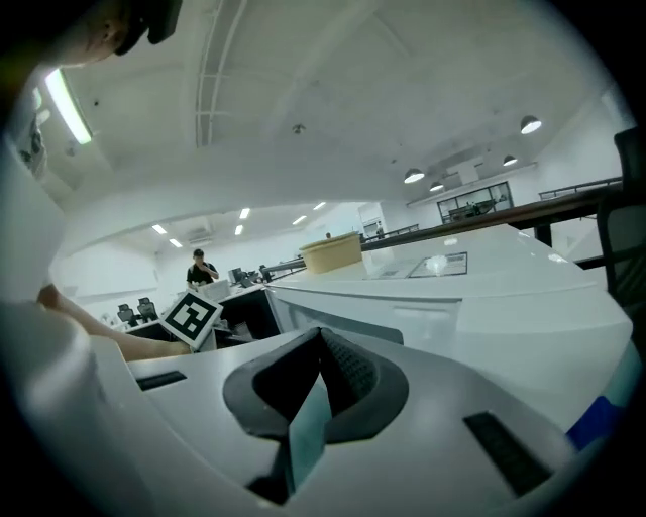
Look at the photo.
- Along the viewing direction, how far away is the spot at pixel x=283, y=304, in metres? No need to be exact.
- approximately 0.34 m
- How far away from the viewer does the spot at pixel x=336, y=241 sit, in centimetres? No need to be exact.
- approximately 27 cm
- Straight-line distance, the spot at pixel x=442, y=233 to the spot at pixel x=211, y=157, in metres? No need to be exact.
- approximately 3.32 m
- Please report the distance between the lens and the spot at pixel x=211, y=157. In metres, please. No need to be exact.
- approximately 2.06 m
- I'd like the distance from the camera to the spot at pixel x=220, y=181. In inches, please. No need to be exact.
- approximately 87 in
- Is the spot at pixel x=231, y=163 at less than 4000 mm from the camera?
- yes
